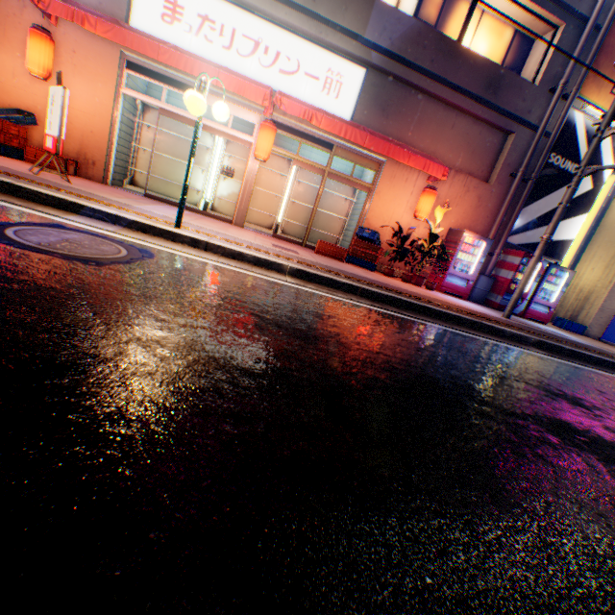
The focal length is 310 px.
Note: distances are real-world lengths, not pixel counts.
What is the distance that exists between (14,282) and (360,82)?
989cm

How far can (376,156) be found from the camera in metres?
9.35

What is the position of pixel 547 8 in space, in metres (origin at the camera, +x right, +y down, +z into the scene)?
(6.85, -8.55, 8.78)

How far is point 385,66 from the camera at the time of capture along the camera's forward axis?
8.61m

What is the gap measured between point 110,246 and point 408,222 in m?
8.84

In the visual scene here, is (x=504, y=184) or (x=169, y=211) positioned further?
(x=504, y=184)

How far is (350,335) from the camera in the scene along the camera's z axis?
334cm

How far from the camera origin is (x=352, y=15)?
8.12 meters

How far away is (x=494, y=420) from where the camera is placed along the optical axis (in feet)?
8.03

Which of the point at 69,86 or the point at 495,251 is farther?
the point at 495,251

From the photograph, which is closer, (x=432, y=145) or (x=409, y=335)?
(x=409, y=335)

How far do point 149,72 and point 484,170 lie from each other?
10.4m

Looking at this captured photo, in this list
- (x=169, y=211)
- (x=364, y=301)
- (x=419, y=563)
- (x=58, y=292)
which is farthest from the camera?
(x=169, y=211)

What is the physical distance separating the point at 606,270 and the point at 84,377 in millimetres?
17220

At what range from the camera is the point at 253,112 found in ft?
28.3

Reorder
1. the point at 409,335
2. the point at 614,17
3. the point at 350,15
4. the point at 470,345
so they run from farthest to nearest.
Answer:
the point at 614,17 > the point at 350,15 > the point at 470,345 > the point at 409,335

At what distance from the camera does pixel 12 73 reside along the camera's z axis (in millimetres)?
7438

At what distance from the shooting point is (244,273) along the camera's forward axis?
15.1ft

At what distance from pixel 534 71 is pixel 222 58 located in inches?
374

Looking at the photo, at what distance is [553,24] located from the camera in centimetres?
909

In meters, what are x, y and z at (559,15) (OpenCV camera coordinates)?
(7.29, -8.43, 8.89)

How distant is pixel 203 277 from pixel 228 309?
1.01 metres

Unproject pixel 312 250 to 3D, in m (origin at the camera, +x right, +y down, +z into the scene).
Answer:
(0.17, -1.87, 10.03)
